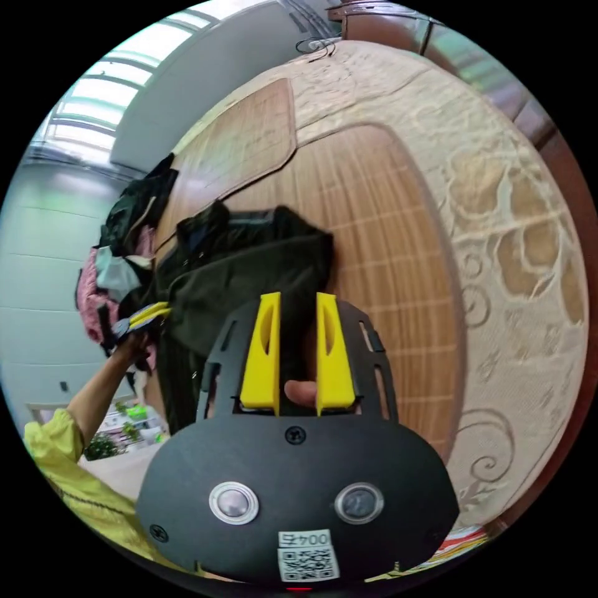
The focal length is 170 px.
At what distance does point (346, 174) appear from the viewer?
0.222 meters

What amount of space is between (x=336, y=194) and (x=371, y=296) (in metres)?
0.162

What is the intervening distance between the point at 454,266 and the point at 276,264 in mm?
233

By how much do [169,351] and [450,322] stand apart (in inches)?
26.53

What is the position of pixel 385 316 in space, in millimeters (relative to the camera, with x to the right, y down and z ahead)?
(104, 19, 196)

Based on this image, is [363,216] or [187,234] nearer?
[363,216]

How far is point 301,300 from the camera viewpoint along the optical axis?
223mm

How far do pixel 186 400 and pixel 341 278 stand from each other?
532 millimetres

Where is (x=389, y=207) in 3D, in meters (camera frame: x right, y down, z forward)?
(0.118, -0.125, 0.194)

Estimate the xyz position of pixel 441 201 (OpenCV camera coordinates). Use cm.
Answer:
(18.3, -13.0, 15.7)

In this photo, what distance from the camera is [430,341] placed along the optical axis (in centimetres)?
16.6

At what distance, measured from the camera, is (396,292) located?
190 millimetres

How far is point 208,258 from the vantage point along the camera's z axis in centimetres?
33.8

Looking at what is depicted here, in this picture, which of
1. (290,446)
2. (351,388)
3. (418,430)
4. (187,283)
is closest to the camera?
(290,446)

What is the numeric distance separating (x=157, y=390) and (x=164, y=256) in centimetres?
58.5

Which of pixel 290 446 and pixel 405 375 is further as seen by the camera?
pixel 405 375

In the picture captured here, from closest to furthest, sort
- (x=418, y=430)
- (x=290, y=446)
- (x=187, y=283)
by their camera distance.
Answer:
(x=290, y=446), (x=418, y=430), (x=187, y=283)

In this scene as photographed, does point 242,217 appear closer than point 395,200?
No

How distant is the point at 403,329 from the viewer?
0.184 meters

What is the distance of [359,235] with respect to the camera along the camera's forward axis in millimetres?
214

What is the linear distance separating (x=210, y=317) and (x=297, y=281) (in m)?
0.205

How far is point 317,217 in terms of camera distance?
243 millimetres

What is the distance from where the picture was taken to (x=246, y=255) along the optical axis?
10.74 inches
